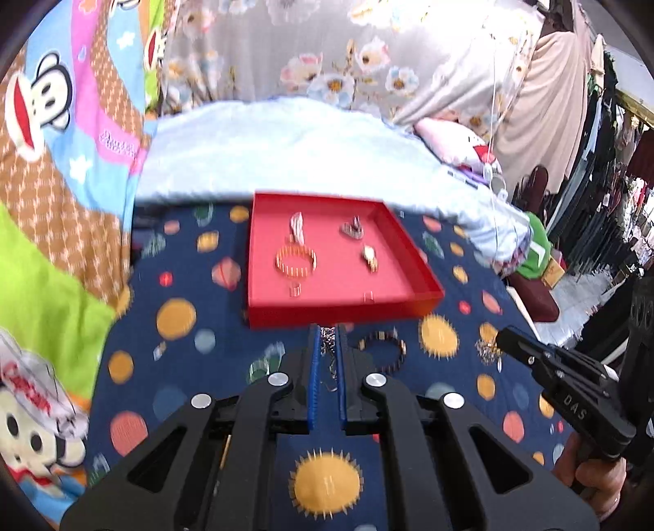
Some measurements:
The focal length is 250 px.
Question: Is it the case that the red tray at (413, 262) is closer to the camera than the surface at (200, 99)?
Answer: Yes.

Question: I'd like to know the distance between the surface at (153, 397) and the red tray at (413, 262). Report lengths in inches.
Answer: 15.2 in.

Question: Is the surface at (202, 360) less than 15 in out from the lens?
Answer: Yes.

